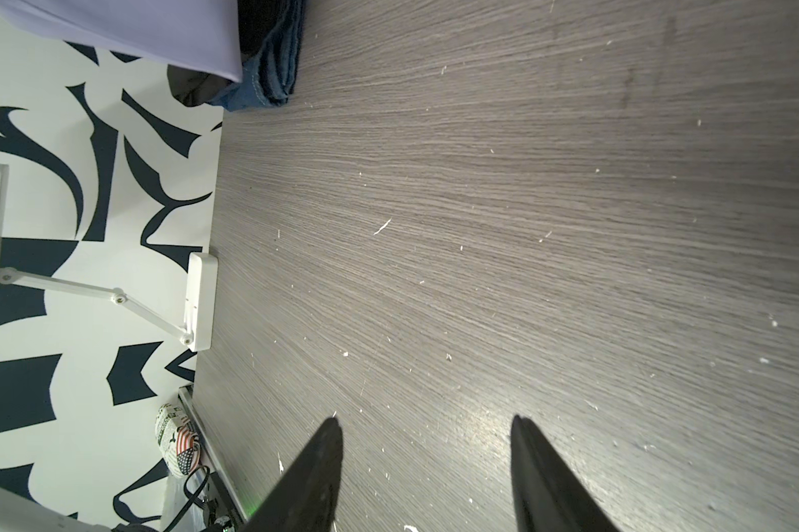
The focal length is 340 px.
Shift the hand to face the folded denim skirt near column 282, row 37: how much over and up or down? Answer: Left 18.1 centimeters, up 10.6 centimeters
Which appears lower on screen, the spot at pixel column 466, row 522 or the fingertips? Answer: The spot at pixel column 466, row 522
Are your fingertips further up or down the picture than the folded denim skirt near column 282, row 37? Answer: Down
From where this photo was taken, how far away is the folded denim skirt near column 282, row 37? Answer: 40.3 centimeters
